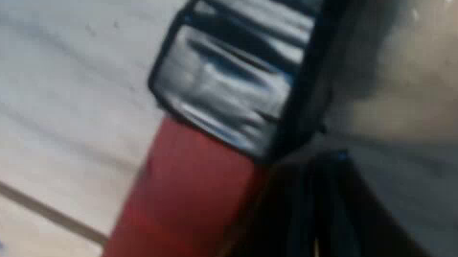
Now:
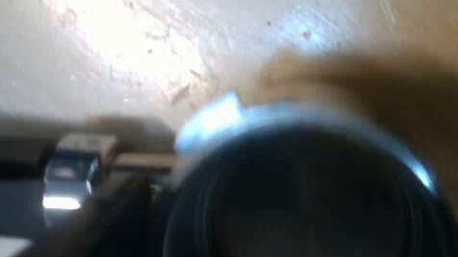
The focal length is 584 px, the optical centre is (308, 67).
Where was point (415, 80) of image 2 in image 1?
out of view
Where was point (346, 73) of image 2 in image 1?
out of view
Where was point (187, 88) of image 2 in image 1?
out of view
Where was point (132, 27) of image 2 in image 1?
out of view
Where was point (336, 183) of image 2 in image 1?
out of view
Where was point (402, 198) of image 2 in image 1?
out of view
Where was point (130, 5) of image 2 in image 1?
out of view
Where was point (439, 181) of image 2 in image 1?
out of view
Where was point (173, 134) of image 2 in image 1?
out of view
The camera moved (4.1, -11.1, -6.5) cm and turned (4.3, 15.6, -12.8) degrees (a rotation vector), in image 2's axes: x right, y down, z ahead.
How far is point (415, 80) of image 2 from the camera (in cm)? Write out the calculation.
In image 1: out of view, so can't triangulate
Depth: about 14.0 cm
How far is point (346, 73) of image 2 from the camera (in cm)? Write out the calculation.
In image 1: out of view, so can't triangulate
Depth: about 14.2 cm
